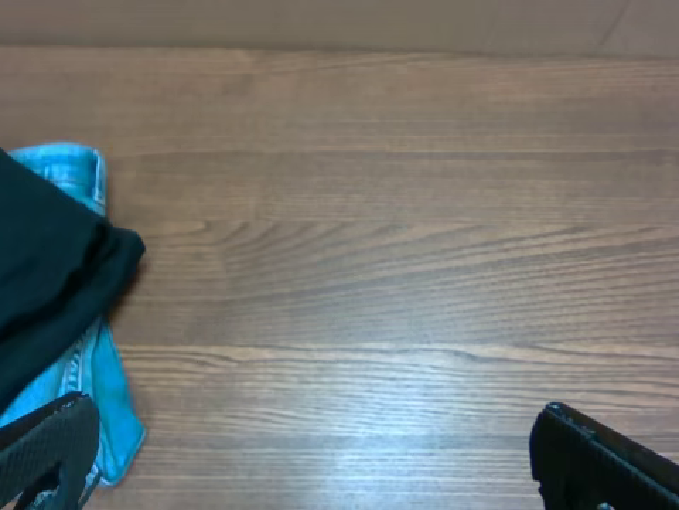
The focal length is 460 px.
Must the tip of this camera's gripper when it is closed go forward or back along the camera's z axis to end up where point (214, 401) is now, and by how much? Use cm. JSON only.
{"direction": "forward", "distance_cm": 25.7}

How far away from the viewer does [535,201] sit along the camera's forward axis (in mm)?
470

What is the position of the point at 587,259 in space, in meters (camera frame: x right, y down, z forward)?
(0.233, 0.005, 0.440)

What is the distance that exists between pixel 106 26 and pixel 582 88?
0.570m

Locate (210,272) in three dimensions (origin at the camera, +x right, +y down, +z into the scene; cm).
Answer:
(-11.6, 1.6, 40.6)

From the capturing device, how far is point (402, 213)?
0.452 m

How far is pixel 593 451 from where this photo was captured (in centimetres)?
7.7

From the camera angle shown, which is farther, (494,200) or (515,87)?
(515,87)

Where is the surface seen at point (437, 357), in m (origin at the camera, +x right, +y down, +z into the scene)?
(0.081, 0.085, 0.383)

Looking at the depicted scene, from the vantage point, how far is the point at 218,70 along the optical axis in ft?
1.754

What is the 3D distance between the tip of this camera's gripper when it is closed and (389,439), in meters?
0.278

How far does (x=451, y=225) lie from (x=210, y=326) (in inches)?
9.58

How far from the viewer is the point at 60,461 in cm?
7.9

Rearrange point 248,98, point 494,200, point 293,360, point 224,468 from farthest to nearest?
point 248,98 → point 494,200 → point 293,360 → point 224,468

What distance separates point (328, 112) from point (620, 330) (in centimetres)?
35.6

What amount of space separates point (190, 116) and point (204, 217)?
0.447 feet

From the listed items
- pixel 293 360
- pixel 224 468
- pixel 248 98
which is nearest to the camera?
pixel 224 468

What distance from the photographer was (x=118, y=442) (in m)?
0.307

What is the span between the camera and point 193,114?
0.498 metres

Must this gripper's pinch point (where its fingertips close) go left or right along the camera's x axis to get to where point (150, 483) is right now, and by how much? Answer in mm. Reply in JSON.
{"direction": "left", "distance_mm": 130}

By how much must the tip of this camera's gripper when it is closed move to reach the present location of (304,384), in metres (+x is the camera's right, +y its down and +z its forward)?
(-0.023, 0.069, 0.269)

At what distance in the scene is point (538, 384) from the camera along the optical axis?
0.378 m

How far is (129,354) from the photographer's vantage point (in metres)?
0.364

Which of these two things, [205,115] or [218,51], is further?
[218,51]

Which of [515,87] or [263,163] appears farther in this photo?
[515,87]

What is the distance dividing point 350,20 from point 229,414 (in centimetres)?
44.6

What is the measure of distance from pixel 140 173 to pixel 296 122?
0.172 m
